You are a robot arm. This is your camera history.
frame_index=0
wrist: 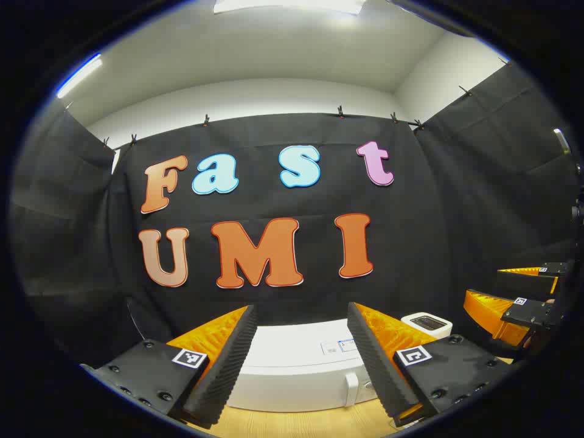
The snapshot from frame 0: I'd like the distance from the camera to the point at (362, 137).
Approximately 891 mm.

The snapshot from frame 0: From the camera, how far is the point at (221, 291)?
Approximately 724 mm.

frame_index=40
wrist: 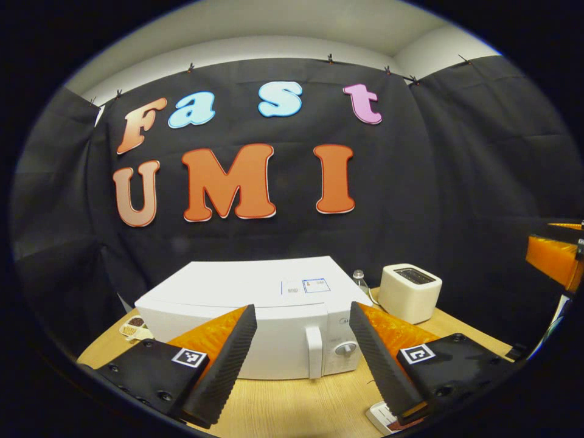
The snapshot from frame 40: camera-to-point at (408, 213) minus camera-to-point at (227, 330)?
Approximately 605 mm.

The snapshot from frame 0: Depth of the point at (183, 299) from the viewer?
Approximately 717 mm.

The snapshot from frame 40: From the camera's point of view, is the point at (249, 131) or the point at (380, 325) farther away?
The point at (249, 131).

